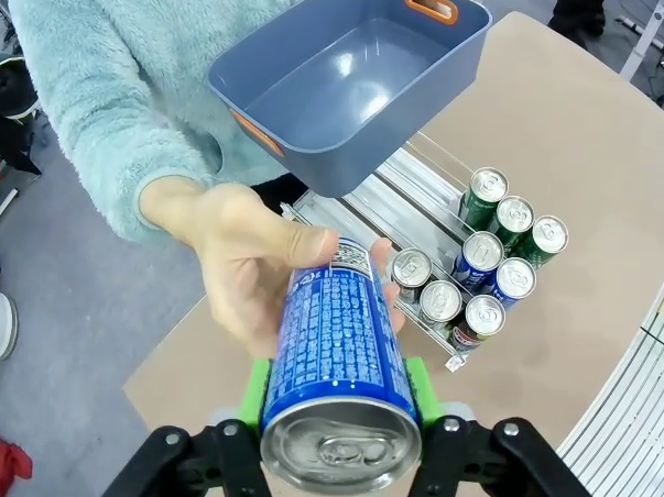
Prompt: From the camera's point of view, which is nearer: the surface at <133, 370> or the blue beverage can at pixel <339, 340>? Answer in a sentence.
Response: Between the surface at <133, 370> and the blue beverage can at pixel <339, 340>, the lens is nearest to the blue beverage can at pixel <339, 340>.

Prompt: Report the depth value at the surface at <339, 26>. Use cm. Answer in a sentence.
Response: In camera coordinates, the surface at <339, 26> has a depth of 46.0 cm.

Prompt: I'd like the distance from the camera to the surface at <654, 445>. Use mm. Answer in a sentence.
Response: Along the camera's viewing axis, the surface at <654, 445> is 547 mm out.

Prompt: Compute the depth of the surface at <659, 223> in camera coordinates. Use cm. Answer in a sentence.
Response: From the viewpoint of this photo, the surface at <659, 223> is 56.5 cm away.

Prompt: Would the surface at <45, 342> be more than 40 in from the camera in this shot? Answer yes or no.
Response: yes

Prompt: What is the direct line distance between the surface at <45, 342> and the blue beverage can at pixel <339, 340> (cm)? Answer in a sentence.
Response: Going straight from the surface at <45, 342> to the blue beverage can at pixel <339, 340> covers 216.6 cm.

